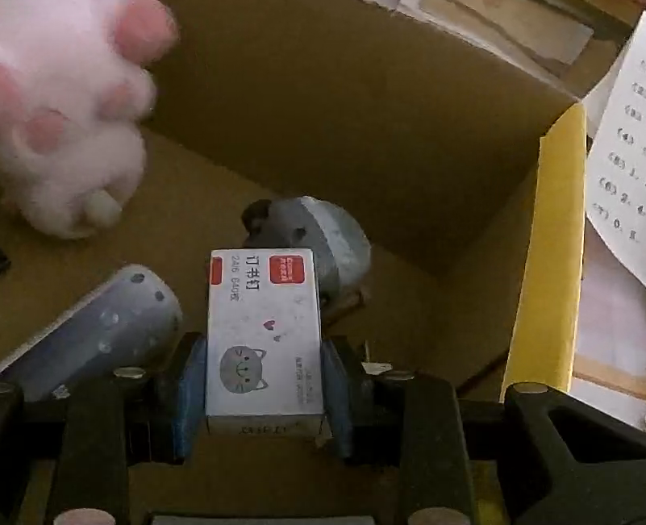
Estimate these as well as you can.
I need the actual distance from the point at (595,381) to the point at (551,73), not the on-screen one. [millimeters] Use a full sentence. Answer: Going straight from the point at (595,381) to the point at (551,73) covers 260 millimeters.
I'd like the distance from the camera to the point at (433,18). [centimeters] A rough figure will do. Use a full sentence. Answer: The range from the camera to the point at (433,18) is 43 centimeters.
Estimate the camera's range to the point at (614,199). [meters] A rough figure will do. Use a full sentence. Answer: Relative to the camera, the point at (614,199) sits at a depth of 0.34 meters.
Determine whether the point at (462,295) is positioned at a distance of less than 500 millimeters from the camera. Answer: Yes.
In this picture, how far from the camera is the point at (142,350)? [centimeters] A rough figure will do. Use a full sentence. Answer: Seen from the camera, the point at (142,350) lies at a depth of 20 centimeters.
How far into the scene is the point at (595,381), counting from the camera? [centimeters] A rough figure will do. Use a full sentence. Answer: From the lens, the point at (595,381) is about 28 centimeters away.
